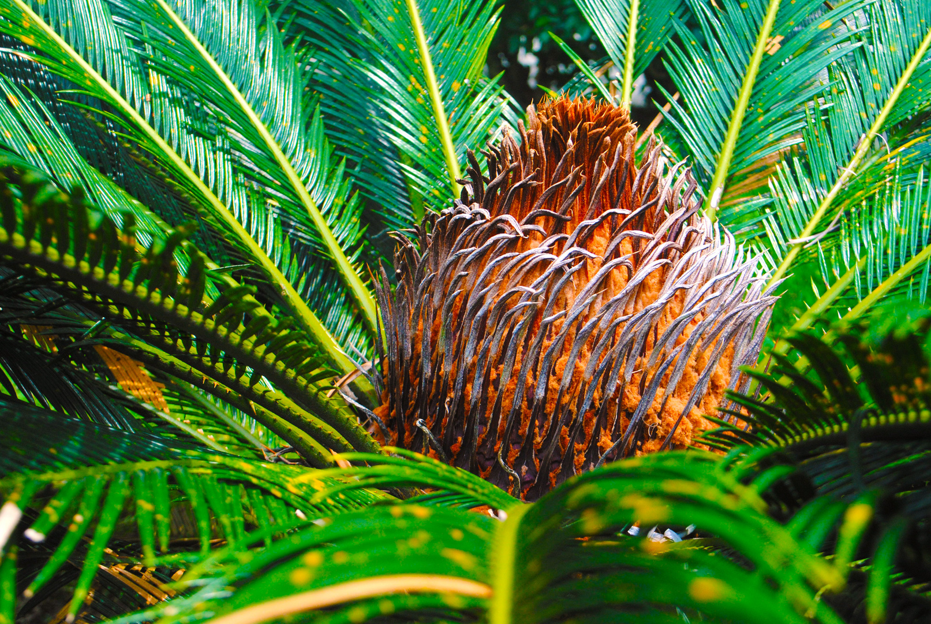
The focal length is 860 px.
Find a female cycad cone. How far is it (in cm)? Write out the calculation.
Location: (565, 309)
Edges: (392, 444), (696, 197)
Apparent size = sqrt((696 - 392)^2 + (444 - 197)^2) = 392 px
Real size: about 36.0 cm
Depth = focal length * real size / apparent size = 860 * 36.0 / 392 = 79.0 cm
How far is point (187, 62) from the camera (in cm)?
102.4
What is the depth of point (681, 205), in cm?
85.3
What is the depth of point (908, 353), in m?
0.484
